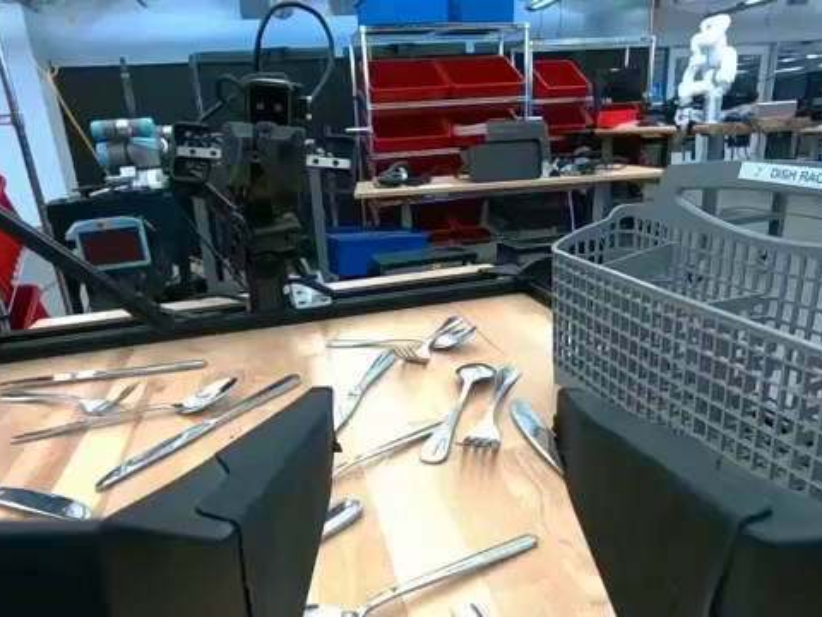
**Question:** which one closer to gripper, the fork at (483, 437) or the slim utensil handle at (514, 547)?
**Answer:** the slim utensil handle

**Question:** Looking at the image, is the basket at (754, 336) situated on the gripper's left or right?
**Answer:** right

**Question:** How much distance separates the camera from the basket at (754, 336)?
**Answer:** approx. 30.8 cm

